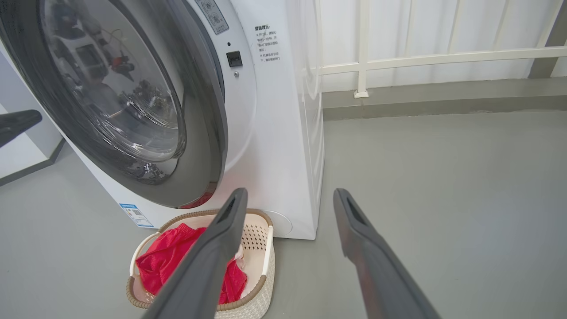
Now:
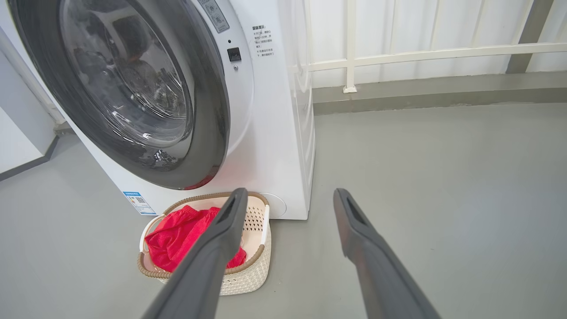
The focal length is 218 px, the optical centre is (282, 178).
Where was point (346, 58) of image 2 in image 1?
[358, 61]
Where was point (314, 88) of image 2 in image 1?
[324, 92]
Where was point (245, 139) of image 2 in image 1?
[247, 153]
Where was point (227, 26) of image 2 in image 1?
[226, 27]
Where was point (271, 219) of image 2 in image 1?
[275, 239]
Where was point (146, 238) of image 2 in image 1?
[137, 260]
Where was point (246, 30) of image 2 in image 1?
[247, 31]
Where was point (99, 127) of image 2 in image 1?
[90, 137]
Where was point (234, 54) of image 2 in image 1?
[234, 59]
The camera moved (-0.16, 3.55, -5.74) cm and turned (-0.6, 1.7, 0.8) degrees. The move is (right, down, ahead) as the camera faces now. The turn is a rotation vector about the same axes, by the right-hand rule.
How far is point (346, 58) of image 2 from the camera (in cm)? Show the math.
In image 1: (358, 61)
Lens distortion: small
Without the rotation = (358, 61) rotated by (0.6, -1.7, -0.8) degrees = (350, 58)
Shift in x = 350 - 346 = 4 px, too small to triangulate
Depth by eye ≈ 121.3 cm
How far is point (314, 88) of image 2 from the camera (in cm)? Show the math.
In image 1: (324, 92)
Lens distortion: small
Without the rotation = (324, 92) rotated by (0.6, -1.7, -0.8) degrees = (316, 89)
Shift in x = 316 - 314 = 2 px, too small to triangulate
Depth by eye ≈ 141.8 cm
